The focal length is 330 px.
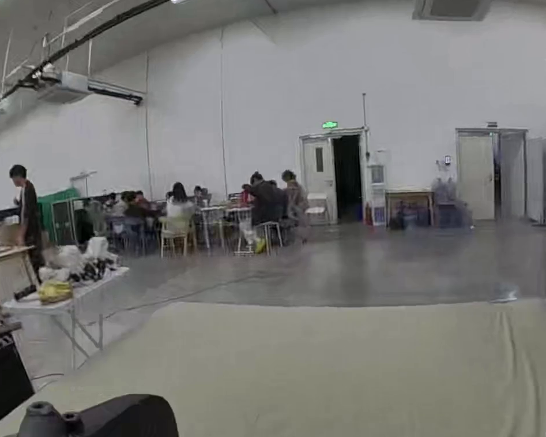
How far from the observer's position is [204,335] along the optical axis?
136.5cm

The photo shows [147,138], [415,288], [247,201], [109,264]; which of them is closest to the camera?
[109,264]

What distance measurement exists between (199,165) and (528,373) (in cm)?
835.2

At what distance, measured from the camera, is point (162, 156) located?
8.77 meters

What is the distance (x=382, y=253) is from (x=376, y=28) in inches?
206.96

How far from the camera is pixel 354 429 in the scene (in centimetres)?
68.2

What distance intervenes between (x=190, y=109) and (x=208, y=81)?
0.85m

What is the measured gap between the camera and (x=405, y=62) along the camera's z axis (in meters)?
6.32

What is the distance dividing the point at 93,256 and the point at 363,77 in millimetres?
6772

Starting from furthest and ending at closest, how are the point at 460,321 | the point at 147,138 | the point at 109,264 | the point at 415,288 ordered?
the point at 147,138, the point at 415,288, the point at 109,264, the point at 460,321

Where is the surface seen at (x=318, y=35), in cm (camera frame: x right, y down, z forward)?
(84.2, -428.3, 692.9)

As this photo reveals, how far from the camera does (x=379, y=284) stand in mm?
3288

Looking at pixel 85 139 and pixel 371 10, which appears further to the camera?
pixel 85 139

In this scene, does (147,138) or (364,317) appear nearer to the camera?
(364,317)

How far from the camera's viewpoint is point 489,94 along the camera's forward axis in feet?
18.79

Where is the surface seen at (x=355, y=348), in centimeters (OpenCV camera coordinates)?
(28.1, 46.9, 108.7)

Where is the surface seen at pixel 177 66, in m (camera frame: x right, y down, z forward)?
(-2.800, -4.096, 8.337)

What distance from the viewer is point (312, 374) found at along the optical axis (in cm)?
96.6

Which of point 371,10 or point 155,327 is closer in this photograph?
point 155,327

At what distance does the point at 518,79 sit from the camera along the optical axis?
5404 mm

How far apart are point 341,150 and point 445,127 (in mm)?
2414

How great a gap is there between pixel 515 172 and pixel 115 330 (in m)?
7.80

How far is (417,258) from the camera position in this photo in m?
4.05
